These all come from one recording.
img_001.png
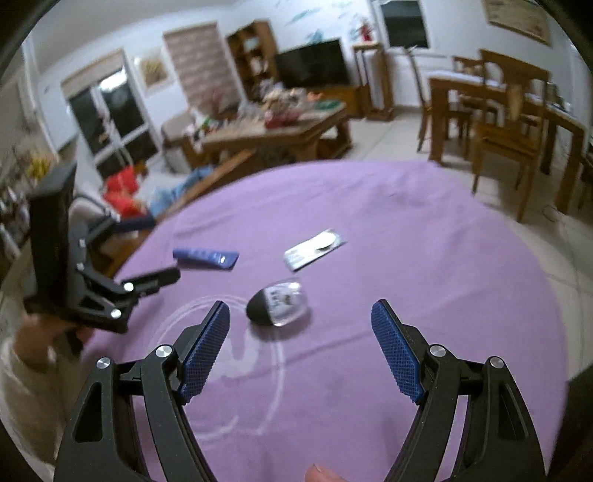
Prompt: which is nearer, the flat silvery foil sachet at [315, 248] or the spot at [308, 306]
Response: the spot at [308, 306]

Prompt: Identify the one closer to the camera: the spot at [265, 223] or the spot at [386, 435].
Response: the spot at [386, 435]

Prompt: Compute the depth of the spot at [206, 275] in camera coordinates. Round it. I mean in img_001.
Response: 10 inches

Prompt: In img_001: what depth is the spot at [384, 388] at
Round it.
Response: 5 inches

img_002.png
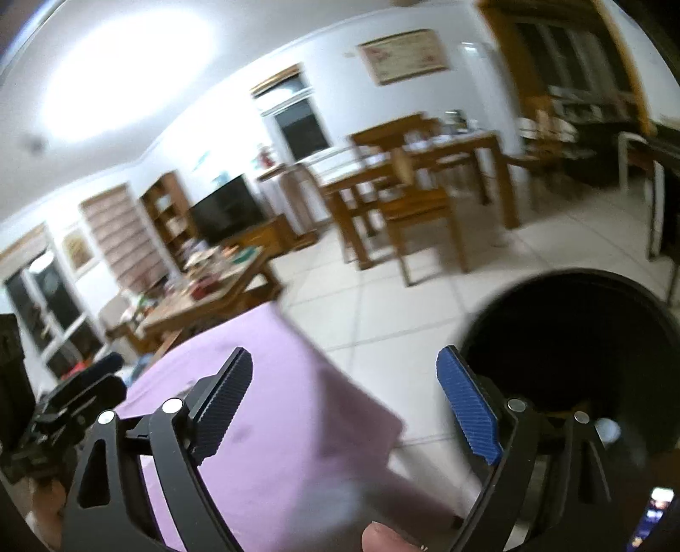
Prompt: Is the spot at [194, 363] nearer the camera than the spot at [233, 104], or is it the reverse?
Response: the spot at [194, 363]

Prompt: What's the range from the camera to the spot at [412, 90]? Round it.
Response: 104 inches

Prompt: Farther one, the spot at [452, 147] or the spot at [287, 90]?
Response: the spot at [287, 90]

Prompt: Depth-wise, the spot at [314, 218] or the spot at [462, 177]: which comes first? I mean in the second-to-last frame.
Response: the spot at [314, 218]

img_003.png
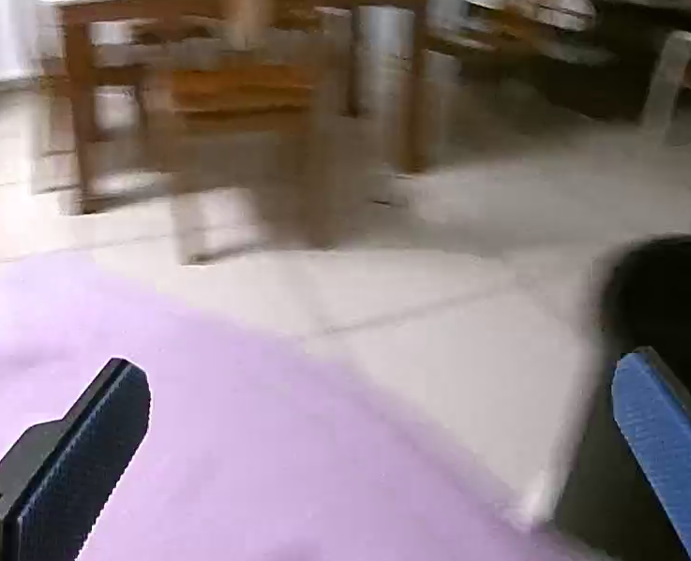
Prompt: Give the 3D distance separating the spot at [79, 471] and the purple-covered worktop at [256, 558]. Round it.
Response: 6 inches

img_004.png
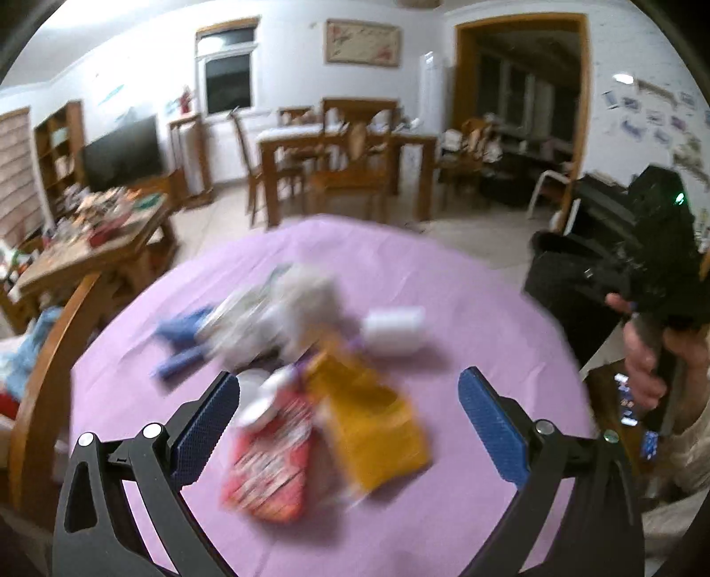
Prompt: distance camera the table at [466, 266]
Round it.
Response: 15 inches

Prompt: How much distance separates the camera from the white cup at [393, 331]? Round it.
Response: 9 inches

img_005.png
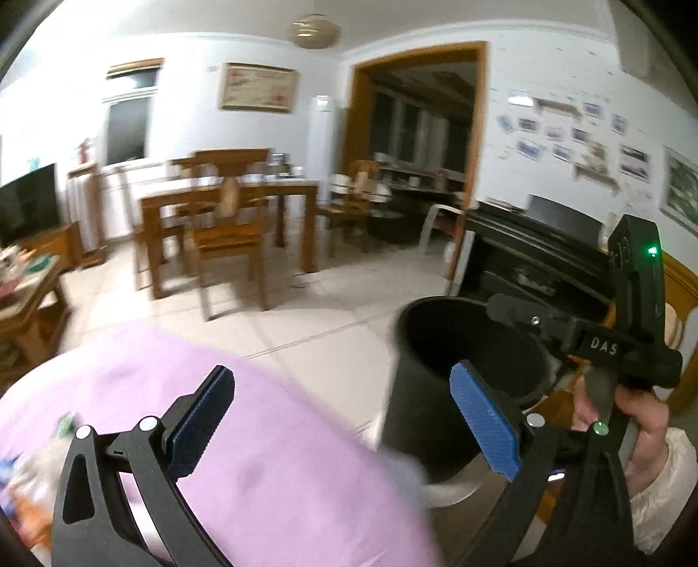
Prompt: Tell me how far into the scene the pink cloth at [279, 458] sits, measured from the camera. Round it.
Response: 8 inches

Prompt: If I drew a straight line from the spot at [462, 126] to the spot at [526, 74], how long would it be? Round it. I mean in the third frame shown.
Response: 23 inches

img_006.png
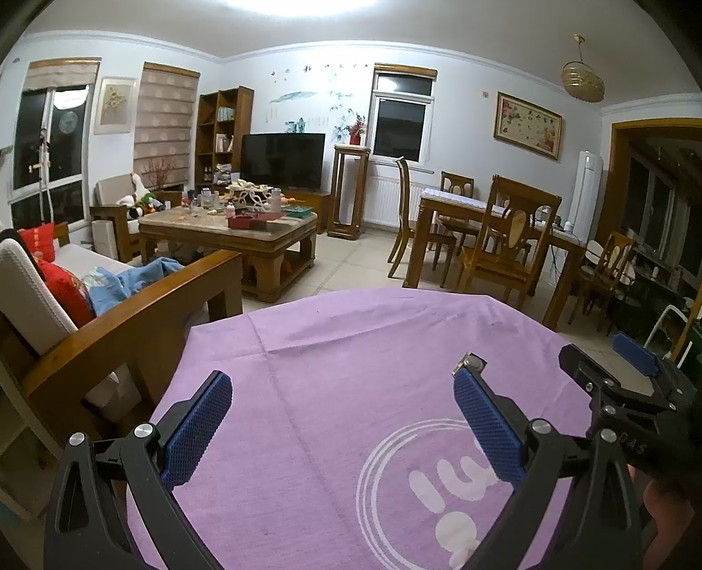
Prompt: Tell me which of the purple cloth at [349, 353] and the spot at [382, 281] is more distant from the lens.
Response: the spot at [382, 281]

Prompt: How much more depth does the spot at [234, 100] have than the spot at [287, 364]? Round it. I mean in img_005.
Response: 52 inches

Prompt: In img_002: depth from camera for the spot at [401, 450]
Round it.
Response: 32 inches

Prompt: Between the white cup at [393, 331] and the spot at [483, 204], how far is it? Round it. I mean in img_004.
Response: 132 inches

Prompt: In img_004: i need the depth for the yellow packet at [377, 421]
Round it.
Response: 7 inches

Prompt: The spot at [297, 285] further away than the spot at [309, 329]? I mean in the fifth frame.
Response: yes

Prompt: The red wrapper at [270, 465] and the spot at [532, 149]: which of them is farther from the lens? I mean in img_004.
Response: the spot at [532, 149]

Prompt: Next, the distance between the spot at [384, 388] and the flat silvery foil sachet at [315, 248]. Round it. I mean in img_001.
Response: 6 inches

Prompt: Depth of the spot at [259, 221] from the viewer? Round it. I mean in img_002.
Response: 139 inches

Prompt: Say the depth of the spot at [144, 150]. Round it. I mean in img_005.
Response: 93 inches

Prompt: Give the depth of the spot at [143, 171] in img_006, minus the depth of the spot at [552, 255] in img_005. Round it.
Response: 57 inches

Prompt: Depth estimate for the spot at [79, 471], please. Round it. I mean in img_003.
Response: 3 inches

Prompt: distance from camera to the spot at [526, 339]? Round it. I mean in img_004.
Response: 10 inches

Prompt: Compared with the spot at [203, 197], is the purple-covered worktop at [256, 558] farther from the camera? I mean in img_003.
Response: no

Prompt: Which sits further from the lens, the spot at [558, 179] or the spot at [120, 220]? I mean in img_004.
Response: the spot at [558, 179]

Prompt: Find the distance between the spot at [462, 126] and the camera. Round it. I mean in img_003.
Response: 109 inches

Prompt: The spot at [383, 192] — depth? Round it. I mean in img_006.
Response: 139 inches

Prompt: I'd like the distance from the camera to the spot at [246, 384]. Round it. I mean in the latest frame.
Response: 9 inches

